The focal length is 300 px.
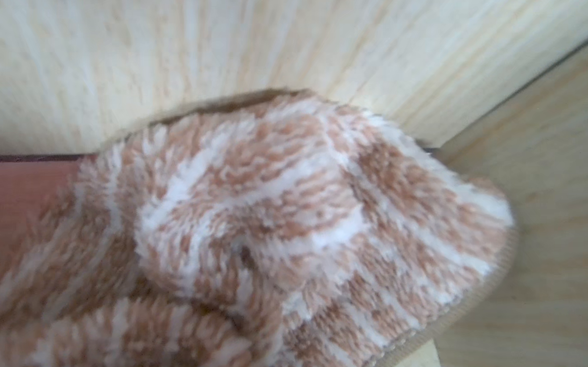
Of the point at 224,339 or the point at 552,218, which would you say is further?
the point at 552,218

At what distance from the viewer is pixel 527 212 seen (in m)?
0.093

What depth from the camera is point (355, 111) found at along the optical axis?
0.086 metres

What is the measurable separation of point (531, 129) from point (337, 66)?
5.5 centimetres

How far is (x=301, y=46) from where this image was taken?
0.064 m

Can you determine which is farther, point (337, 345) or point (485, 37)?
point (337, 345)

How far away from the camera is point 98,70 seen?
0.057 meters

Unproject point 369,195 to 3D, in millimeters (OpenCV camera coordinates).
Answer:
(21, 3, 92)

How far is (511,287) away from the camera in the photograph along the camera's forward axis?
0.101m

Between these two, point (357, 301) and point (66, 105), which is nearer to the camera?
point (66, 105)

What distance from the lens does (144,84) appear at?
6.3cm

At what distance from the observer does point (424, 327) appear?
96 mm

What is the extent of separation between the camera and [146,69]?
0.060 m

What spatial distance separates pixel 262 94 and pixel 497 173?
0.071m

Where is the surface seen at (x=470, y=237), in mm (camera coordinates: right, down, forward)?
(44, 13, 88)

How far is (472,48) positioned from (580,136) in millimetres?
32

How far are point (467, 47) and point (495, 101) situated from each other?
2.9cm

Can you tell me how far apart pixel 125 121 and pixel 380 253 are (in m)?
0.079

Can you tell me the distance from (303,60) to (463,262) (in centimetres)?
6.4

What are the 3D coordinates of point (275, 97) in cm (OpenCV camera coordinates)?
(-0.5, -2.0, 7.6)

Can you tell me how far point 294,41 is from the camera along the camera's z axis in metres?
0.063
